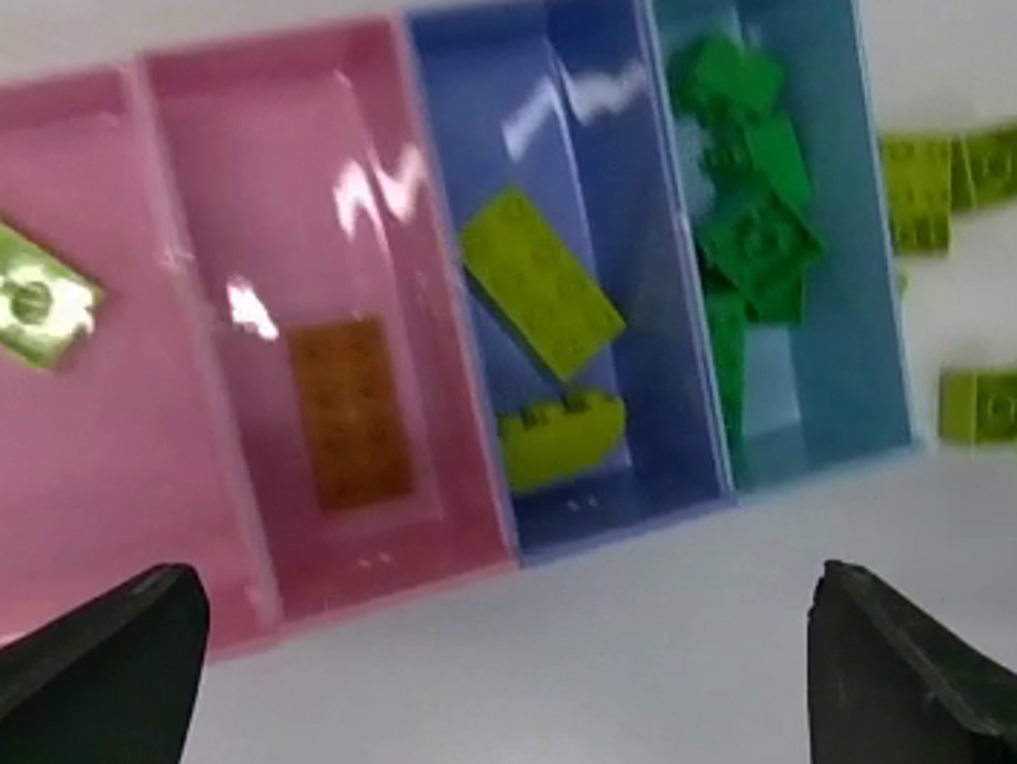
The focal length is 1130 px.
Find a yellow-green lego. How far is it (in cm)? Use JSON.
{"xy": [518, 259], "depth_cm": 38.6}
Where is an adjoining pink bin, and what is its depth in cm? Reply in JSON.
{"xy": [294, 142], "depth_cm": 37.6}
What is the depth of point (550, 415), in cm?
38.6
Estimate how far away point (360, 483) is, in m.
0.39
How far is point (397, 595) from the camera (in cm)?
33.2
